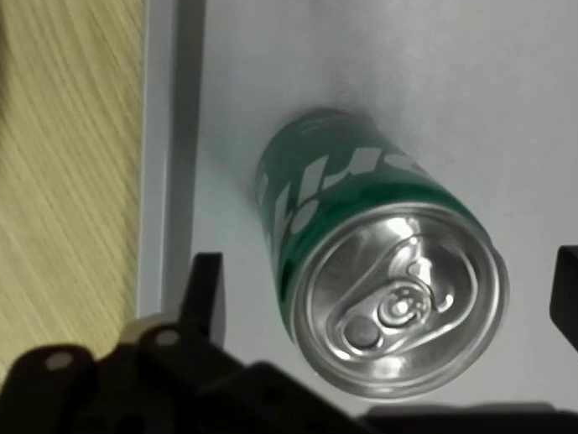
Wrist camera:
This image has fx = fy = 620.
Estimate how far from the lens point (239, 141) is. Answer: Point (239, 141) appears at a camera distance of 9.5 in.
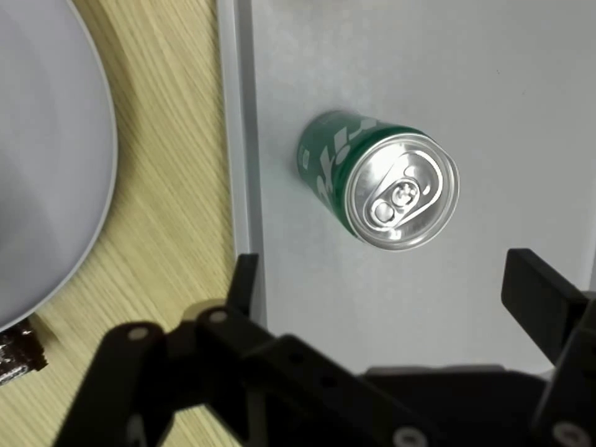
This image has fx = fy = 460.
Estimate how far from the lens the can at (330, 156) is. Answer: The can at (330, 156) appears at a camera distance of 8.7 in.
